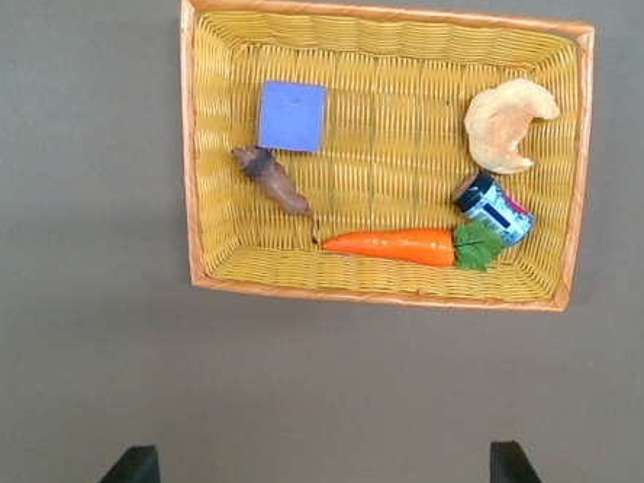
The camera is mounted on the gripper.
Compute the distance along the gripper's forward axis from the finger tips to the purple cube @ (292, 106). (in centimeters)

39.7 centimeters.

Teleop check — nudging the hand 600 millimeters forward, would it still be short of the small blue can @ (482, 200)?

No.

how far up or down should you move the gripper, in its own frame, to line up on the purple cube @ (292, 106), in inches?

5.9 inches up.

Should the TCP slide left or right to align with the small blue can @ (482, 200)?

Right.

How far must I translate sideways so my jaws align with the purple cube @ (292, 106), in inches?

2.2 inches to the left.

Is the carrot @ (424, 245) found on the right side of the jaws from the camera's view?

Yes.

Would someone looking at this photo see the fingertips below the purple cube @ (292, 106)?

Yes.

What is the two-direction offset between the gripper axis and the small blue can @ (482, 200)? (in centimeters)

13.5 centimeters to the right, 5.9 centimeters up.

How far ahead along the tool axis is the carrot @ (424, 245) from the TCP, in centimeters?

43.9 centimeters.

